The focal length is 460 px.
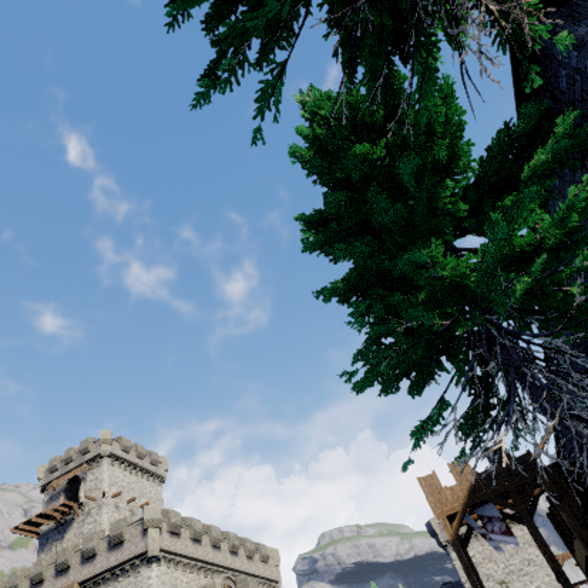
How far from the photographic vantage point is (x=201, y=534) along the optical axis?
37.7m

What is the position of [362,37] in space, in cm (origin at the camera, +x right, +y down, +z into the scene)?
(94, -354, 709)

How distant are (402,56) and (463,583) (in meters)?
57.7

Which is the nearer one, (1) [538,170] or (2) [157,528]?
(1) [538,170]

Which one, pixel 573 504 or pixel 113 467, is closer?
pixel 573 504

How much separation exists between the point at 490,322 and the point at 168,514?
118 ft

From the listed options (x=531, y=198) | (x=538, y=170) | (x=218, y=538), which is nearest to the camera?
(x=531, y=198)

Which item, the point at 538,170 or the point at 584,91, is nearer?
the point at 538,170

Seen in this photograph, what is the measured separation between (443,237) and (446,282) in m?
1.22

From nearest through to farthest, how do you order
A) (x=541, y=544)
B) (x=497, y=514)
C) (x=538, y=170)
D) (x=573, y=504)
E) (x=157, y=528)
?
1. (x=538, y=170)
2. (x=573, y=504)
3. (x=541, y=544)
4. (x=497, y=514)
5. (x=157, y=528)

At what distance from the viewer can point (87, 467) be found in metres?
48.5

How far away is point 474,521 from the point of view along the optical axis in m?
23.7

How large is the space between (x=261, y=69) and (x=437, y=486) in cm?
2400

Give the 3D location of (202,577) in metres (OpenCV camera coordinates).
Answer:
(-7.88, 24.48, 35.82)

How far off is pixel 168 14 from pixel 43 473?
59.9 meters

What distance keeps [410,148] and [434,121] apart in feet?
3.09

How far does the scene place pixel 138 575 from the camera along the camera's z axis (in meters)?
31.8

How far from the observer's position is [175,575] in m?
33.1

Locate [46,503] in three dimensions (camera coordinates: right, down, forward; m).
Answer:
(-29.04, 24.61, 49.00)

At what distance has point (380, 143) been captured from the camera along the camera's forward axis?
30.7 ft

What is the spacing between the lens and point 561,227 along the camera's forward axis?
20.5ft

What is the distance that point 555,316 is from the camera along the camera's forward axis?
6.99 meters

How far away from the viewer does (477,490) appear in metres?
23.9
